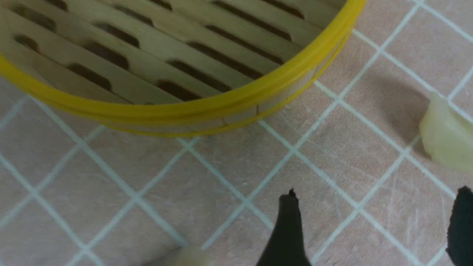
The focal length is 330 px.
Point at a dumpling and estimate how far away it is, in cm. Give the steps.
Location: (445, 136)
Opposite edges: (446, 99), (446, 166)
Apparent span = 166 - 99 = 67 px
True span ≈ 4.5 cm
Distance from the camera = focal length × true span / apparent span = 330 × 4.5 / 67 = 22.2 cm
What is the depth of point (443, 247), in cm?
20.4
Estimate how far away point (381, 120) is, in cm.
22.3
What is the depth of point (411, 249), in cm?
20.5
